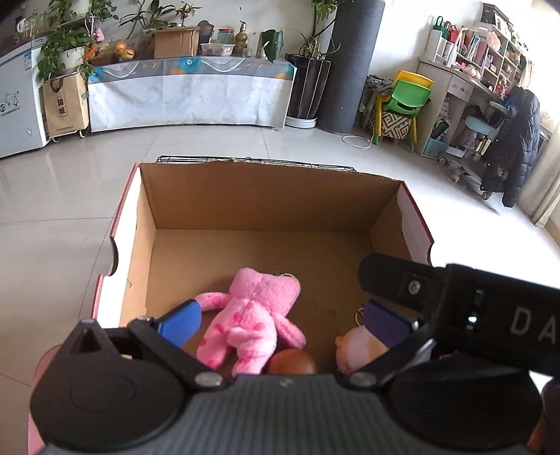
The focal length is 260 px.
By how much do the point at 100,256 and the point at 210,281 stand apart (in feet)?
1.775

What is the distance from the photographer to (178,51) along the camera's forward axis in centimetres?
100.5

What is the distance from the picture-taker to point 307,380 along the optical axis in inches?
2.38

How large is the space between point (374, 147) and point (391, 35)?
0.915 meters

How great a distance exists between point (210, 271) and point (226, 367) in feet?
0.403

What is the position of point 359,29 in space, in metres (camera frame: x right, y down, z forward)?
(0.420, -1.210, 1.073)

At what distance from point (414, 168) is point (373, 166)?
1.187ft

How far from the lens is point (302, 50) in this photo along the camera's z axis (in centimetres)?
128.9

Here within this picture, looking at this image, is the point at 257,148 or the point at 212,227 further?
the point at 257,148

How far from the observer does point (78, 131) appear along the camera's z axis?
1.088m

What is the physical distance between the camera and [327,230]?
0.376 meters

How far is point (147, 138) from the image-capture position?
115.3 centimetres

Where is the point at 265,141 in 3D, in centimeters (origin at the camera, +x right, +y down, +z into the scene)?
(-10.4, -52.8, 129.9)

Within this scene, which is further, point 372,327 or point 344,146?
point 344,146

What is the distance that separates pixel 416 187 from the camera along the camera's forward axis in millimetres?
1260

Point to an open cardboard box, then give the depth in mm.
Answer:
[273, 195], 306 mm

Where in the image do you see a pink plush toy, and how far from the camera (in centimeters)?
(252, 315), 24.4 centimeters

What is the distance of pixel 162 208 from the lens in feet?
0.969

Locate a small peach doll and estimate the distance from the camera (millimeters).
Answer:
(351, 350), 232 millimeters

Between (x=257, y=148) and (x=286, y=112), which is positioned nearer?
(x=257, y=148)
